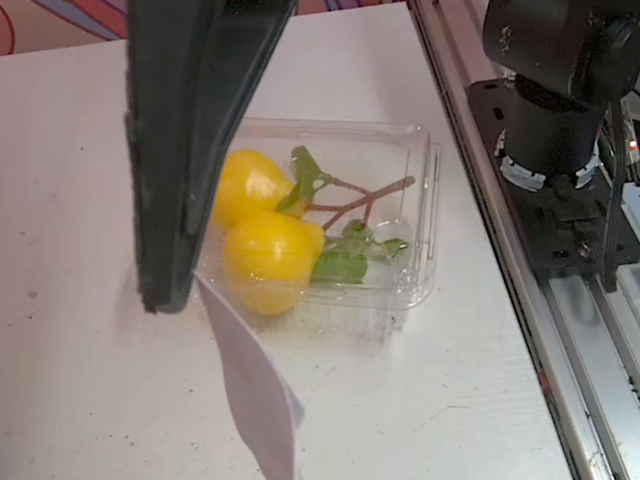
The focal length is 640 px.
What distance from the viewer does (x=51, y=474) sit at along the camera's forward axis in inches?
13.92

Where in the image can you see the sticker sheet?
(259, 397)

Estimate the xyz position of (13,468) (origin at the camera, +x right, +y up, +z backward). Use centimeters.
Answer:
(-17.8, -12.5, -35.7)

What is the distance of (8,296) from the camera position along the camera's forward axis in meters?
0.447

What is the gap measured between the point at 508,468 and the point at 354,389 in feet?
0.309

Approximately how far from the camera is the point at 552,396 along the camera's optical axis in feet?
1.240

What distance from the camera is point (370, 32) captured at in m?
0.645

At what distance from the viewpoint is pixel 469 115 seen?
1.782ft

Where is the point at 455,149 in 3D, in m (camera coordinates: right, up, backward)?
(0.105, 0.064, -0.520)

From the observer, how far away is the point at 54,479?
0.351m

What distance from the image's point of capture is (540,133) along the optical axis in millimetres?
445

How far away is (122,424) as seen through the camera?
1.221 ft

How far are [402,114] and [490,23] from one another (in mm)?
151

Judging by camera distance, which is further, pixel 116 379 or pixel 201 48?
pixel 116 379

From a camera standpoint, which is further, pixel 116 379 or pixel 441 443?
pixel 116 379

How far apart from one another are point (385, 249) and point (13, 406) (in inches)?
9.84

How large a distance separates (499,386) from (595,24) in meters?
0.198

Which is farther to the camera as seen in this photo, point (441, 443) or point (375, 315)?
point (375, 315)
